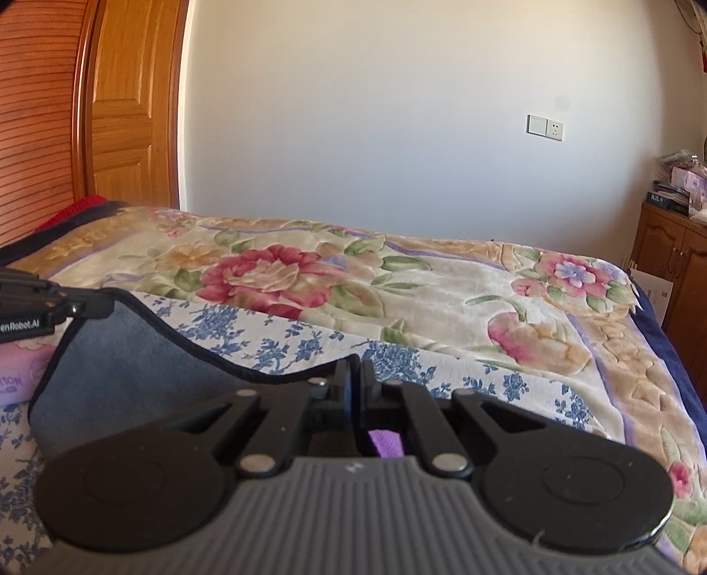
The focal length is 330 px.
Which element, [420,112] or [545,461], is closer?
[545,461]

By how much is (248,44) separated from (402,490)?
1.918 metres

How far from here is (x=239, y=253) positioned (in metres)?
0.670

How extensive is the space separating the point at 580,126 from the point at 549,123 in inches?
6.32

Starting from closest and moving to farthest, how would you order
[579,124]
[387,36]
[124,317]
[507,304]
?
[124,317] → [507,304] → [579,124] → [387,36]

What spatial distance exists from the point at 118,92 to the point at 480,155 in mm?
1779

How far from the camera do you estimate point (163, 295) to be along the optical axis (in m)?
0.461

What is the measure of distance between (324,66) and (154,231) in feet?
3.684

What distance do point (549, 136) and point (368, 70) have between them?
86.3 centimetres

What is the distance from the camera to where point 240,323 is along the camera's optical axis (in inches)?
15.44

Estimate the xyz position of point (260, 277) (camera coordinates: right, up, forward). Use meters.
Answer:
(-0.171, 0.023, 0.579)

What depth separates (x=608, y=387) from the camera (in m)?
0.317

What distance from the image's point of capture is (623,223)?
45.41 inches

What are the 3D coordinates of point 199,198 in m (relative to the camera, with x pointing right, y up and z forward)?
(-0.944, 0.549, 1.771)

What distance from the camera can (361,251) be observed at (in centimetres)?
69.1

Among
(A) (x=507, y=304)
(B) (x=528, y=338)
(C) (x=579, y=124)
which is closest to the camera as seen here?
(B) (x=528, y=338)

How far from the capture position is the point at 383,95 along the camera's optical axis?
4.221ft

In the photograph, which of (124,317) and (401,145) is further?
(401,145)

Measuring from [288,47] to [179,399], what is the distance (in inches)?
66.76

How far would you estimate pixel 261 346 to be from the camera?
35.7cm

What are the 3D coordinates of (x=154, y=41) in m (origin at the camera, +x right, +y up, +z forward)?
(-1.103, 1.364, 1.146)

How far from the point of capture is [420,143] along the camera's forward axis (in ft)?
4.375

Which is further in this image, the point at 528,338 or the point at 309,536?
the point at 528,338
